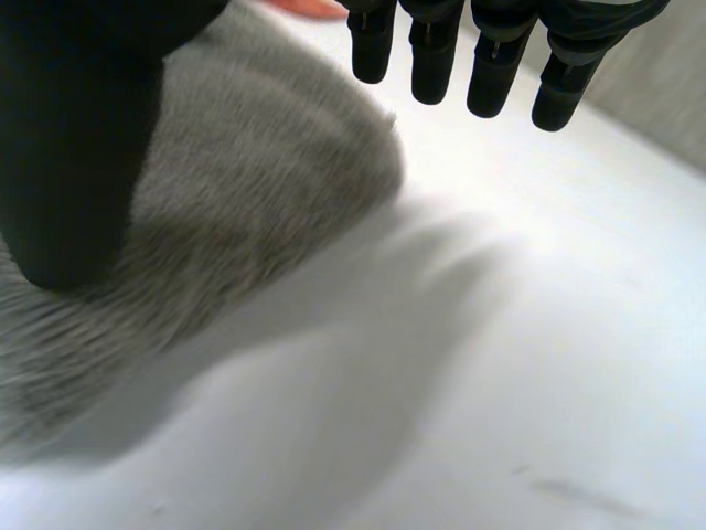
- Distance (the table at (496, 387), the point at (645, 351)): 10.3 cm
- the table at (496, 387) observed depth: 17.4 cm
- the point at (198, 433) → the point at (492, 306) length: 14.2 cm
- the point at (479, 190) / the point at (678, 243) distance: 17.7 cm
